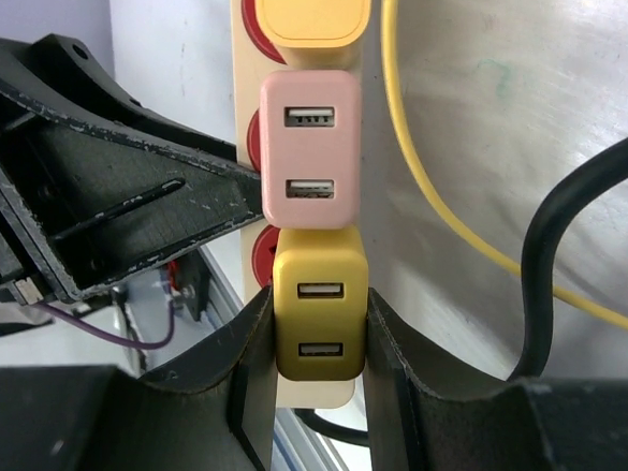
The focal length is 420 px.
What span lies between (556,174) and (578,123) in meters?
0.014

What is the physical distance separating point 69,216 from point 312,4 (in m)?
0.115

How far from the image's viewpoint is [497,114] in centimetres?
13.0

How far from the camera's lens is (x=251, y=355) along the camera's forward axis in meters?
0.086

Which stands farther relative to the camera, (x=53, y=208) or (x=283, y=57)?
(x=53, y=208)

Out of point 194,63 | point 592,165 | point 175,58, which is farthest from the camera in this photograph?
point 175,58

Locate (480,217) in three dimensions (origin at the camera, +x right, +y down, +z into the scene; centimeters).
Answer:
(5.7, -0.6, 14.2)

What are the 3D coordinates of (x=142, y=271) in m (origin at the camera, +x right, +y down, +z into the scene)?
(-0.064, 0.014, 0.158)

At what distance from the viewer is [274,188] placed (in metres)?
0.110

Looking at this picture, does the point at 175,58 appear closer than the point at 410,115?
No

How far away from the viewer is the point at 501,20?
12.4 cm

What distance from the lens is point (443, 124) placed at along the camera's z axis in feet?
0.485

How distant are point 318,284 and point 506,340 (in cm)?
7.4

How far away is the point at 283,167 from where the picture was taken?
0.355 feet

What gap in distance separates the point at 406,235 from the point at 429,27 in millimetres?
77

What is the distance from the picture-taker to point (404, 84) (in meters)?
0.159

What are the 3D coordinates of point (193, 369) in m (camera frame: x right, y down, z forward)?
(-0.022, 0.024, 0.077)

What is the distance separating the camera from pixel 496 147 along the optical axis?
0.435ft

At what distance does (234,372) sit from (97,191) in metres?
0.107

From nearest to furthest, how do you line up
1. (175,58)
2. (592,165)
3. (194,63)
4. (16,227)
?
1. (592,165)
2. (16,227)
3. (194,63)
4. (175,58)

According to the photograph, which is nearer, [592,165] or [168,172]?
[592,165]

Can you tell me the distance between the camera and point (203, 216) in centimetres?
15.4

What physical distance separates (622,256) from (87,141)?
0.556ft
